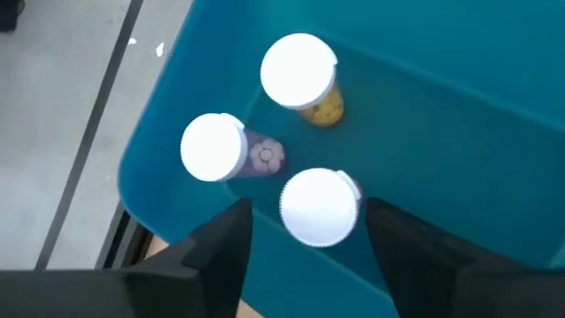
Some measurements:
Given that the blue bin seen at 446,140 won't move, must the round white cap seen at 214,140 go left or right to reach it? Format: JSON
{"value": "right"}

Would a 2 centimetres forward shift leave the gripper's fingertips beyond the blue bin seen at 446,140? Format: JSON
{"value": false}

